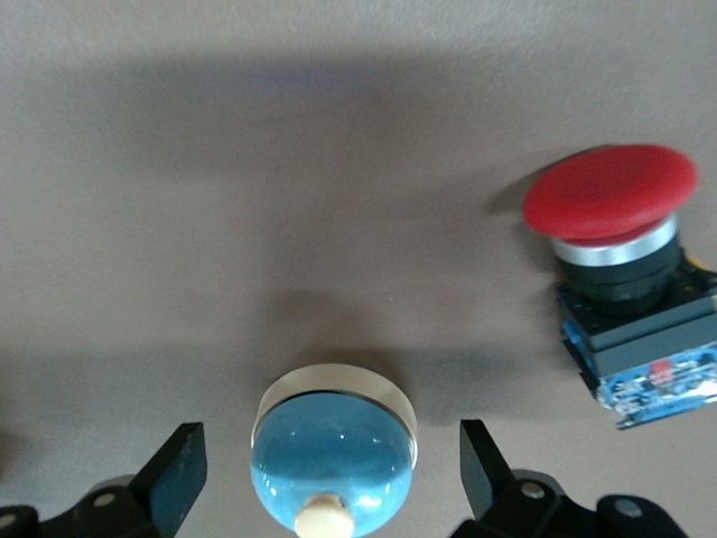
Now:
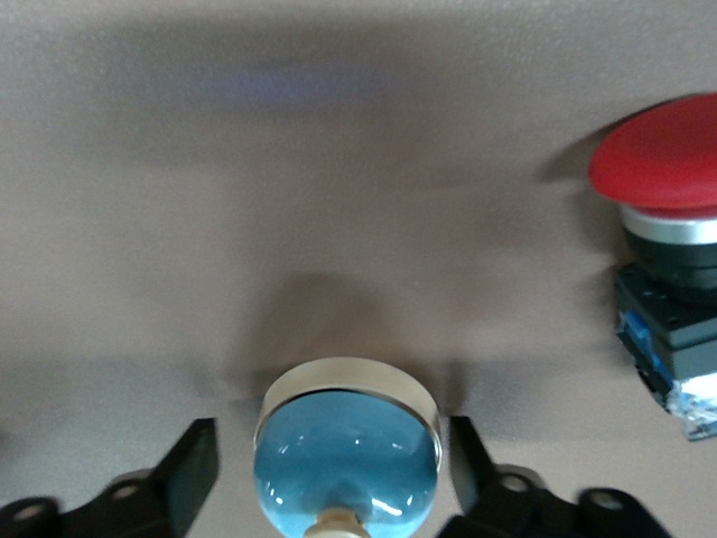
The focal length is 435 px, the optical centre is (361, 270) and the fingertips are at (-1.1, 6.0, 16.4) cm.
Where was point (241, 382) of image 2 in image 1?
[240, 386]
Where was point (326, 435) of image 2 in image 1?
[314, 432]
